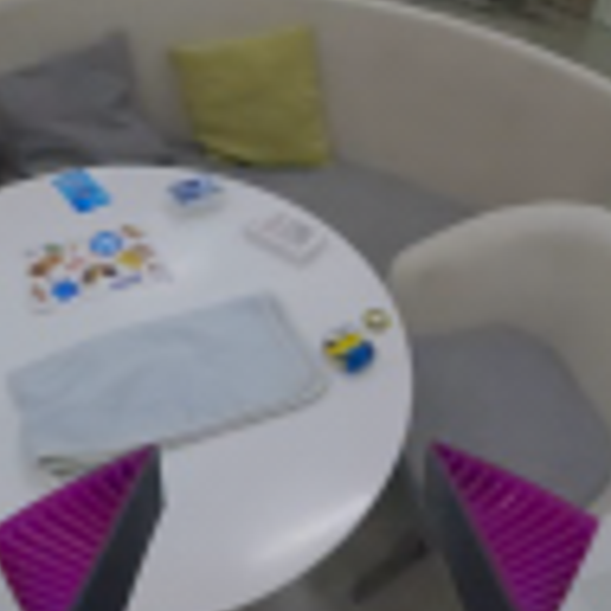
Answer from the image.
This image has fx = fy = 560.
Query: Point to a yellow cushion. Don't guess: give 'n/a' if it isn't shown.
Result: (x=247, y=93)
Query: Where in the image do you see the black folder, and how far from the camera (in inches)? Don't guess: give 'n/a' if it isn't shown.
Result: n/a
Query: How long would a straight line from the spot at pixel (x=408, y=93) to the spot at pixel (x=170, y=363) be? (in inches) Reply in plain English.
Result: Close to 44.8 inches.
Query: What distance separates the spot at pixel (x=421, y=228) from the camera? (in inches) Reply in plain English.
Result: Roughly 56.4 inches.
